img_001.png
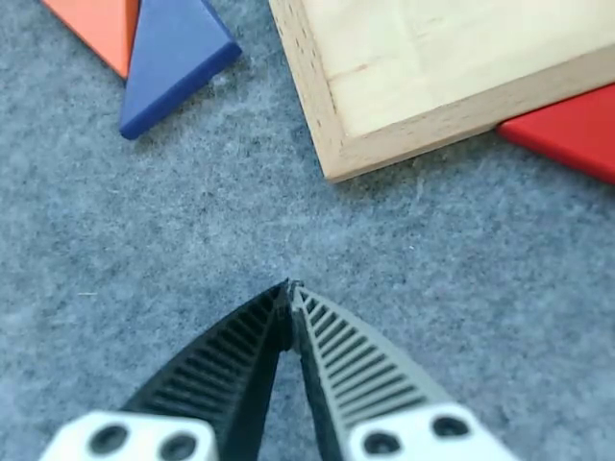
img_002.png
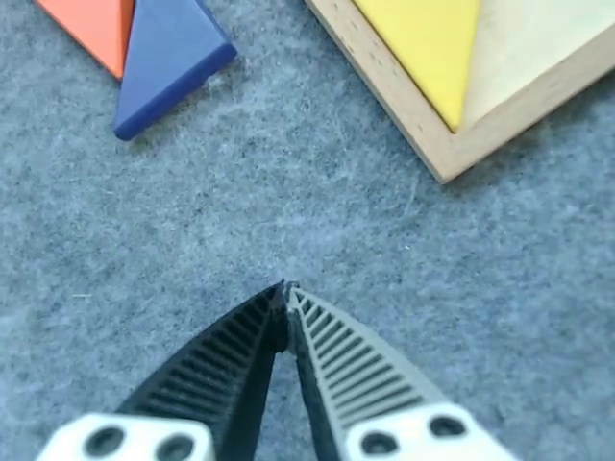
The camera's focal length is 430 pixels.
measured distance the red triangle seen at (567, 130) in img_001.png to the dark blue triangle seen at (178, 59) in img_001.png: 11.3 centimetres
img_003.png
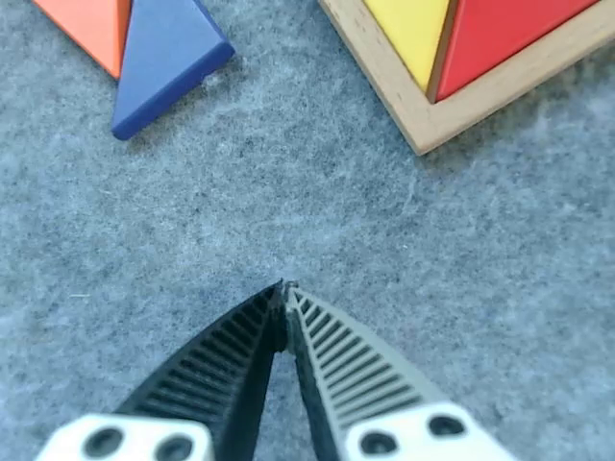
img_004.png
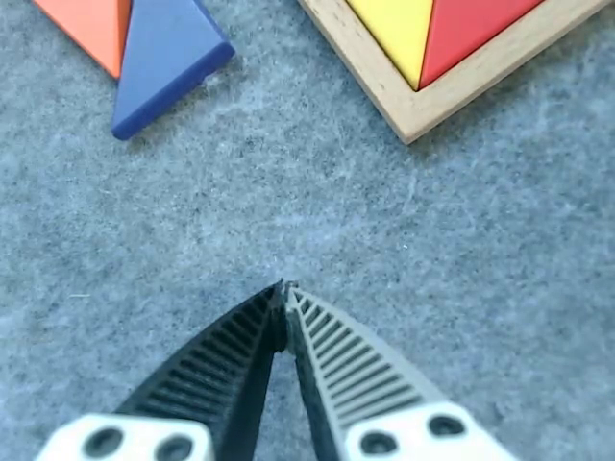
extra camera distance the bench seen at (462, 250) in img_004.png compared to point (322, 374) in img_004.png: 3.5 centimetres
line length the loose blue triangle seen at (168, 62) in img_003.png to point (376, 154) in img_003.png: 7.0 centimetres
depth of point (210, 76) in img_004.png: 14.0 centimetres
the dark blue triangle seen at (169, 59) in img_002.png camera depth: 13.4 centimetres
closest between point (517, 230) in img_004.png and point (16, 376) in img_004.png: point (517, 230) in img_004.png
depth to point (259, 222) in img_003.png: 13.5 centimetres
